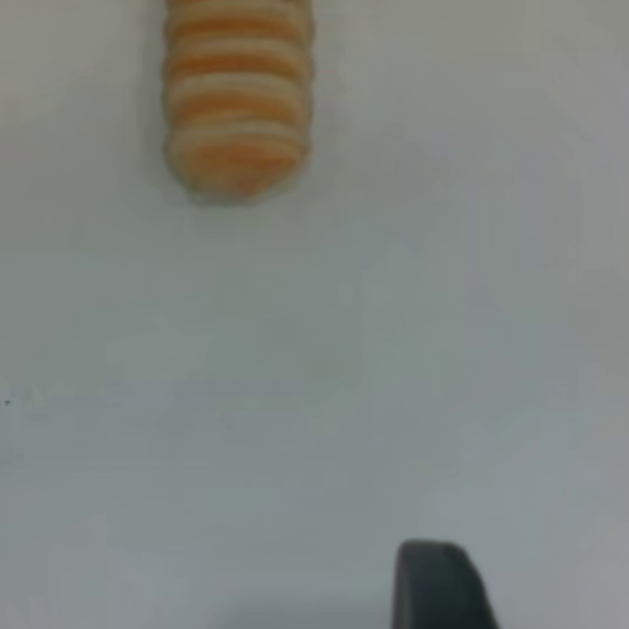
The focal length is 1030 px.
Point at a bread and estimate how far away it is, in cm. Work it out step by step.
Location: (240, 72)
Endpoints: (164, 72), (313, 72)
Apparent span = 313 - 164 = 149 px
Real span ~ 6.4 cm
Depth = focal length * real span / apparent span = 1030 * 6.4 / 149 = 44.2 cm
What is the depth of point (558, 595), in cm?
41.8
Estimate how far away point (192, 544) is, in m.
0.413
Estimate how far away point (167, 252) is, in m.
0.445
